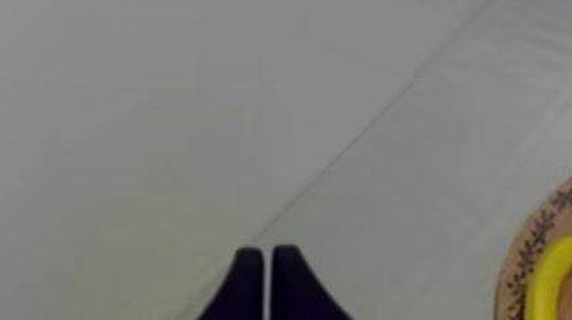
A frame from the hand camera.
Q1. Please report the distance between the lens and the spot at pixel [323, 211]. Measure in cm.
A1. About 68.9cm from the camera.

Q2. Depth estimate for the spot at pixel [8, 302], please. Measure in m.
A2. I'd say 0.558m.

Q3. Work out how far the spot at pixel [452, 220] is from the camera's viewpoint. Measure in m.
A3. Looks like 0.595m.

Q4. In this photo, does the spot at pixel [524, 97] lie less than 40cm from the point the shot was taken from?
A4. No.

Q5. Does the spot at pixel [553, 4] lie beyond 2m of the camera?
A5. No.

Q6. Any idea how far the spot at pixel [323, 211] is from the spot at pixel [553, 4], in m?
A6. 0.466m or so.

